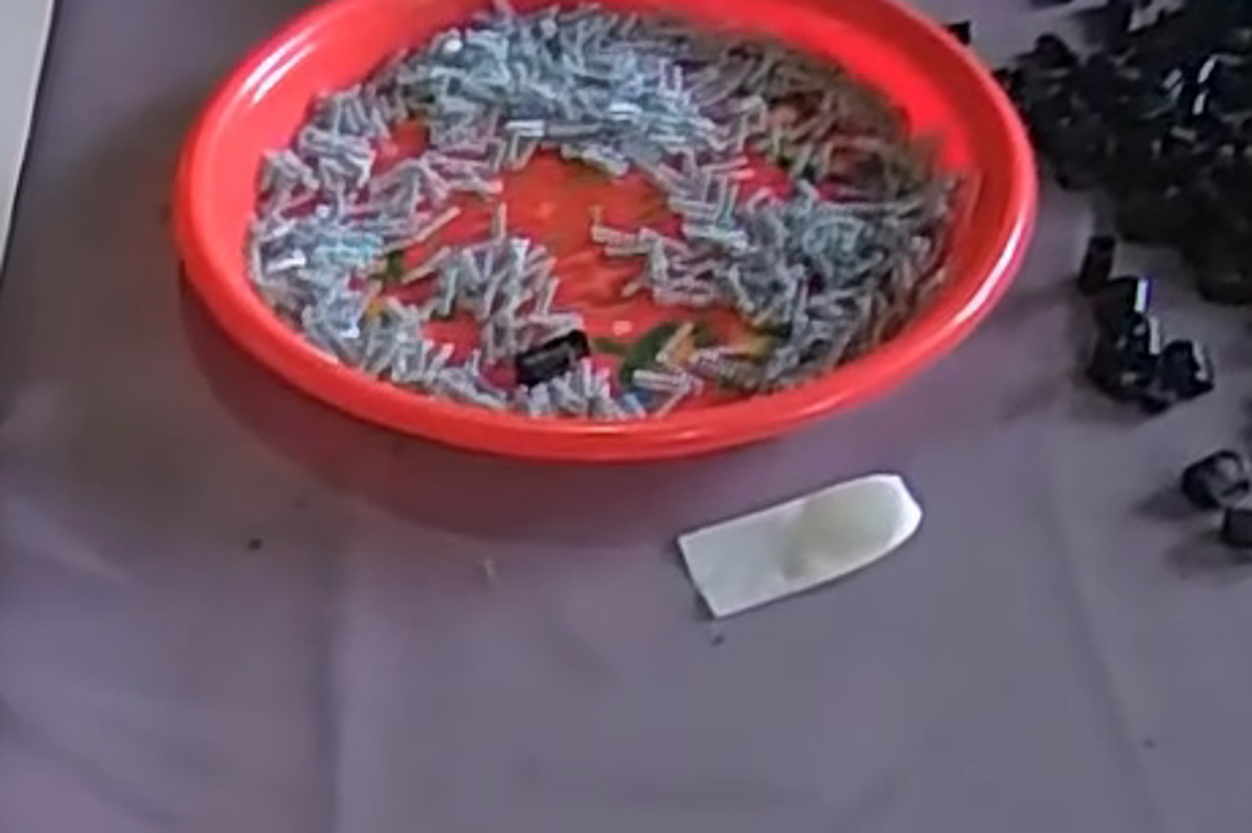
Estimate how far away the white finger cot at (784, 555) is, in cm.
40.7
